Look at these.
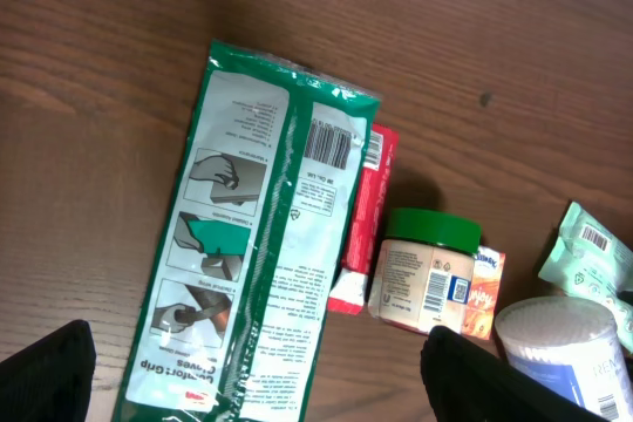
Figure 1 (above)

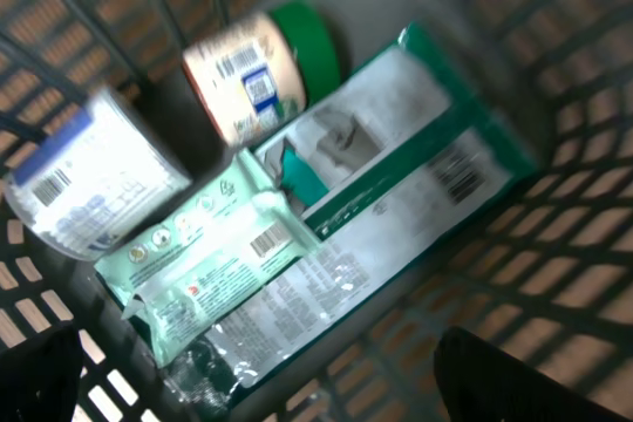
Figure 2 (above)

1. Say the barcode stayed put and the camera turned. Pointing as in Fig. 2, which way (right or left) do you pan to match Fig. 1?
Right
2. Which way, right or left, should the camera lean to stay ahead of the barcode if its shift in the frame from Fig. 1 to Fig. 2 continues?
Right
